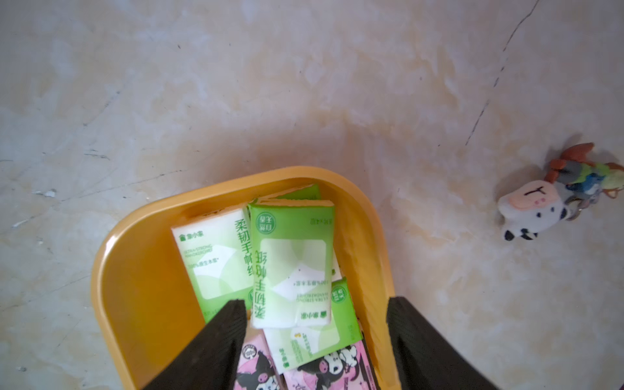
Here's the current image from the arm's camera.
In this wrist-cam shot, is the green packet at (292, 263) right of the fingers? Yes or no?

no

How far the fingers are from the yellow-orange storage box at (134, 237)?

4.3 inches

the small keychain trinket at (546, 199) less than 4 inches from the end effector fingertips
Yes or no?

no

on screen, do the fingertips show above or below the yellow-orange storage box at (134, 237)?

below

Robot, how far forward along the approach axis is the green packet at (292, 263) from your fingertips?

1.5 inches

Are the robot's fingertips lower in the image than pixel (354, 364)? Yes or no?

no

